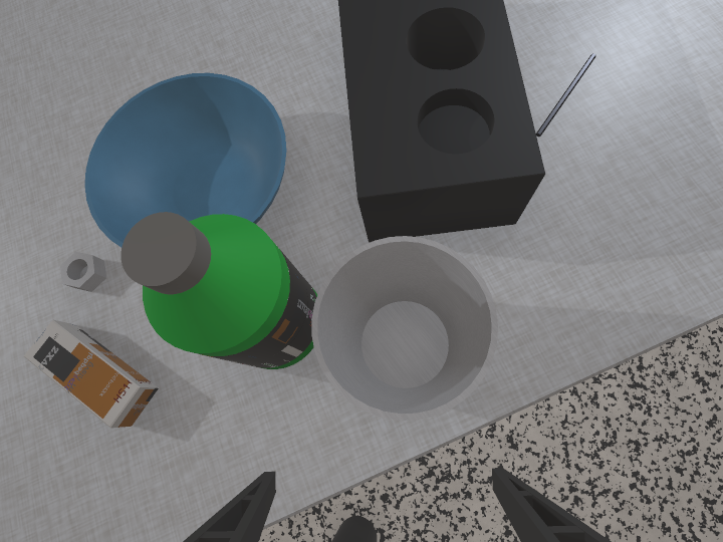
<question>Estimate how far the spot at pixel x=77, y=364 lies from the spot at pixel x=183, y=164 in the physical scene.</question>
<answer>167 mm</answer>
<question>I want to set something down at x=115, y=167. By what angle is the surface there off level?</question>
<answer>60 deg</answer>
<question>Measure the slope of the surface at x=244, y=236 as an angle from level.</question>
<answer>54 deg</answer>
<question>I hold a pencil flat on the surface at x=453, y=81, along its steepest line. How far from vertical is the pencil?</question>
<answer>90 deg</answer>
